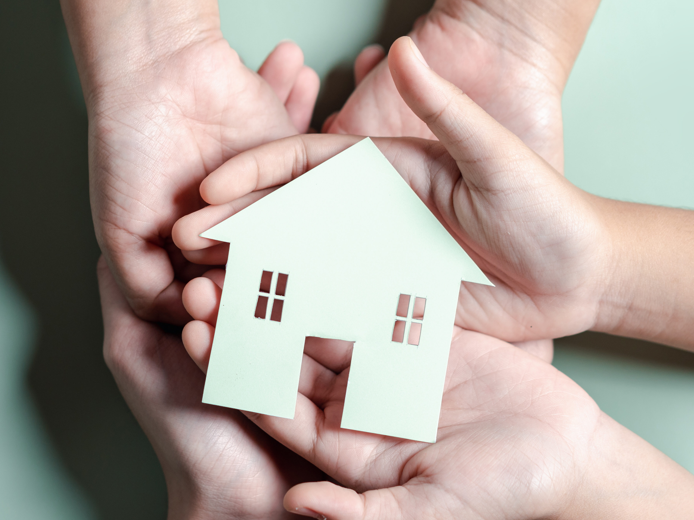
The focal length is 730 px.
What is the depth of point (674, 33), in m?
0.352
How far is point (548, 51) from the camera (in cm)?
31.9
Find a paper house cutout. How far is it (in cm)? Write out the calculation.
Position in the image: (341, 292)
Edge pixels: (341, 424), (360, 141)
Size in pixels = √((360 - 341)² + (424 - 141)²) = 284 px
Real size ≈ 10.0 cm
Depth = focal length · real size / size in pixels = 730 · 10.0 / 284 = 25.7 cm
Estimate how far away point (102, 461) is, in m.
0.354
